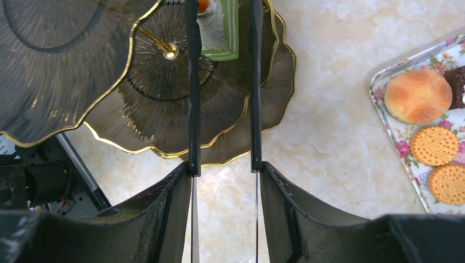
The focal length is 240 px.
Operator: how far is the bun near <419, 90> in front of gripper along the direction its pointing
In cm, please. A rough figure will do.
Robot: 12 cm forward.
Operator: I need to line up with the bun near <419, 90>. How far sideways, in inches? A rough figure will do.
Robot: 8 in right, roughly.
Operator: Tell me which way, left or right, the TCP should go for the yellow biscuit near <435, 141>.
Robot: It's right for the yellow biscuit near <435, 141>.
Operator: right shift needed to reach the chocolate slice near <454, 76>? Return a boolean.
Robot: true
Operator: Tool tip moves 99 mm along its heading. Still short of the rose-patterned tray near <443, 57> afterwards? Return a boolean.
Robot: true
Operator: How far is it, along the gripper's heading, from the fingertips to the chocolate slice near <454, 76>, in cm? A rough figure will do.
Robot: Roughly 14 cm.
